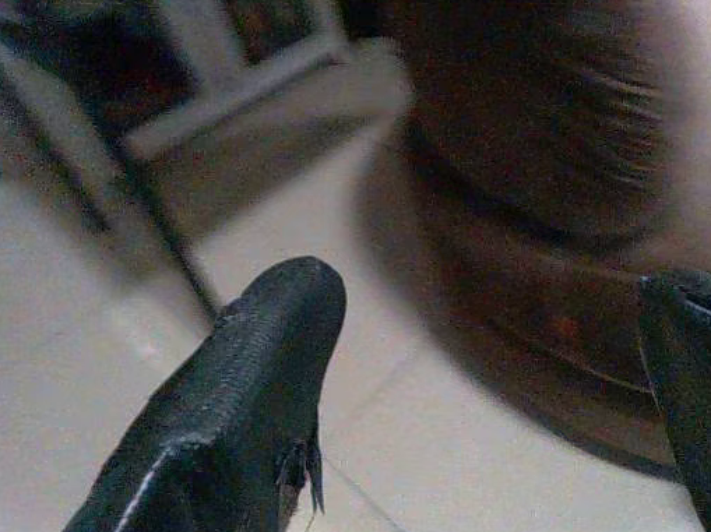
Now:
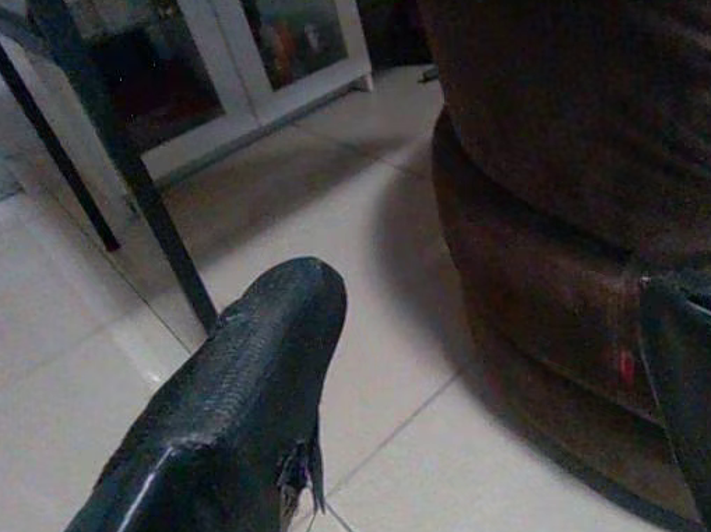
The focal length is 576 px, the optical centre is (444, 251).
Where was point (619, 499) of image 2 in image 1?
[574, 437]
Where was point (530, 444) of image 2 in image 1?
[498, 395]
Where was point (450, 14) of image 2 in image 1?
[411, 35]
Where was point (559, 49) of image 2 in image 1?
[500, 76]
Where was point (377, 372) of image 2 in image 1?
[361, 336]
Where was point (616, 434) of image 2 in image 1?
[567, 384]
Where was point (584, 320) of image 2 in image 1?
[533, 291]
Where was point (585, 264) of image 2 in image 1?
[533, 245]
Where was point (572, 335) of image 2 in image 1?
[524, 304]
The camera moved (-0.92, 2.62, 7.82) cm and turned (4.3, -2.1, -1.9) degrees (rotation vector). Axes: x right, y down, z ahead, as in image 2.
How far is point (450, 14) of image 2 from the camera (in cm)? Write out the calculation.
Same point in image 1: (411, 35)
Lens distortion: small
With the camera's turn undone = (411, 35) rotated by (-4.3, 2.1, 1.9) degrees = (439, 83)
Shift in y = 83 − 14 = 69 px
Pixels from centre = 83 − 251 = -168 px
Depth = (focal length × move down − pixels from centre × move ahead) / shift = (576 × 2.62 − (-168) × 7.82) / 69 = (1509.12 − (-1313.76)) / 69 = 2822.88 / 69 = 40.9 cm
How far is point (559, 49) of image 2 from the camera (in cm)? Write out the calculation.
Same point in image 1: (500, 76)
Lens distortion: small
With the camera's turn undone = (500, 76) rotated by (-4.3, 2.1, 1.9) degrees = (525, 124)
Shift in y = 124 − 49 = 75 px
Pixels from centre = 124 − 251 = -127 px
Depth = (focal length × move down − pixels from centre × move ahead) / shift = (576 × 2.62 − (-127) × 7.82) / 75 = (1509.12 − (-993.14)) / 75 = 2502.26 / 75 = 33.4 cm
